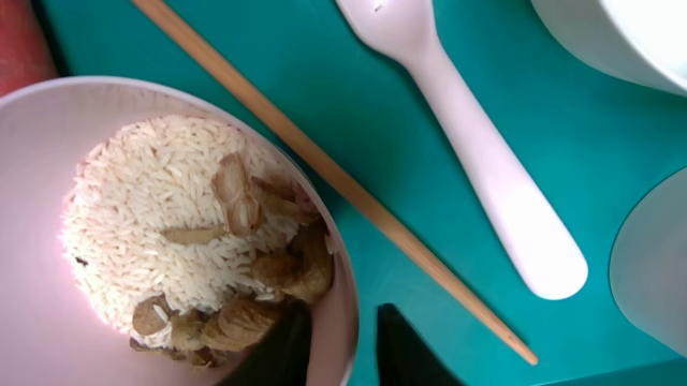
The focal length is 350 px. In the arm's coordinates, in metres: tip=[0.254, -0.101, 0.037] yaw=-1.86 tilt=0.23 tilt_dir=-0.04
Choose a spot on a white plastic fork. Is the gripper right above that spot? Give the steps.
White plastic fork: pixel (392, 23)
Going straight down, the gripper lands at: (348, 254)
Gap right in the image ≈ 0.014 m
Gap up in the image ≈ 0.083 m
Image right, in the arm's axes = (cos(yaw), sin(yaw)) = (cos(-1.86), sin(-1.86)) = (-0.285, -0.958)
Image up, in the arm's axes = (-sin(yaw), cos(yaw)) = (0.958, -0.285)
Move = gap right × image right + gap up × image up = 0.014 × (-0.285, -0.958) + 0.083 × (0.958, -0.285) = (0.076, -0.037) m
Target = tip + move = (0.254, -0.101) + (0.076, -0.037) = (0.330, -0.138) m
Distance to move = √(0.076² + (-0.037)²) = 0.085 m
Lined up (within 0.02 m)? 0.085 ≥ 0.02, so no
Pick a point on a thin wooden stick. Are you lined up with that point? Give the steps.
Thin wooden stick: pixel (173, 19)
Going straight down, the gripper lands at: (348, 254)
Gap right in the image ≈ -0.060 m
Gap up in the image ≈ 0.085 m
Image right, in the arm's axes = (cos(yaw), sin(yaw)) = (cos(-1.86), sin(-1.86)) = (-0.285, -0.958)
Image up, in the arm's axes = (-sin(yaw), cos(yaw)) = (0.958, -0.285)
Move = gap right × image right + gap up × image up = -0.060 × (-0.285, -0.958) + 0.085 × (0.958, -0.285) = (0.099, 0.033) m
Target = tip + move = (0.254, -0.101) + (0.099, 0.033) = (0.353, -0.068) m
Distance to move = √(0.099² + 0.033²) = 0.104 m
Lined up (within 0.02 m)? 0.104 ≥ 0.02, so no
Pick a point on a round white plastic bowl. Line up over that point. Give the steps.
Round white plastic bowl: pixel (62, 114)
Going straight down, the gripper lands at: (348, 254)
Gap right in the image ≈ -0.070 m
Gap up in the image ≈ 0.054 m
Image right, in the arm's axes = (cos(yaw), sin(yaw)) = (cos(-1.86), sin(-1.86)) = (-0.285, -0.958)
Image up, in the arm's axes = (-sin(yaw), cos(yaw)) = (0.958, -0.285)
Move = gap right × image right + gap up × image up = -0.070 × (-0.285, -0.958) + 0.054 × (0.958, -0.285) = (0.072, 0.052) m
Target = tip + move = (0.254, -0.101) + (0.072, 0.052) = (0.326, -0.049) m
Distance to move = √(0.072² + 0.052²) = 0.089 m
Lined up before the move (within 0.02 m)? 0.089 ≥ 0.02, so no
